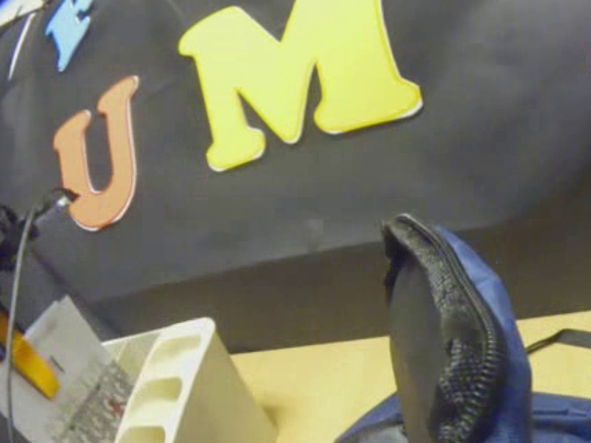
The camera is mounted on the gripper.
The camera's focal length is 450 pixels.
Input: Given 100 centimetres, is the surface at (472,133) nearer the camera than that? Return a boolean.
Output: true
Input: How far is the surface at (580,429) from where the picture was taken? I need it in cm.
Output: Around 30.7 centimetres.
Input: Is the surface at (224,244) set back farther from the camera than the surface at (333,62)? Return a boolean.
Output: true
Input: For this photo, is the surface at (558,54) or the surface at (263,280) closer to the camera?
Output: It's the surface at (558,54).
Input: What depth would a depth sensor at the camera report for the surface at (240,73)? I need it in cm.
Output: About 70.1 centimetres from the camera.
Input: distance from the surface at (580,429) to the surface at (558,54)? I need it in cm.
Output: Best guess: 49.8 centimetres.
